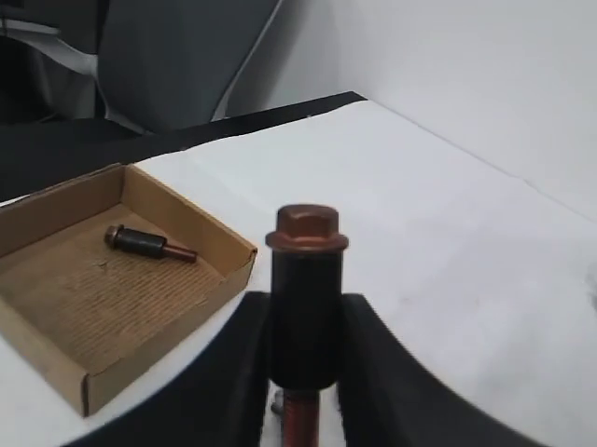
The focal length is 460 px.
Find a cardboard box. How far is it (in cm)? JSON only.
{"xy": [56, 366], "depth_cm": 25.9}
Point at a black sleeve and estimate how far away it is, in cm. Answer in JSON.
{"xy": [307, 280], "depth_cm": 10.7}
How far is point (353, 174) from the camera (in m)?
0.553
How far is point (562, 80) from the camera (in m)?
0.571
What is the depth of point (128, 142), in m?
0.499
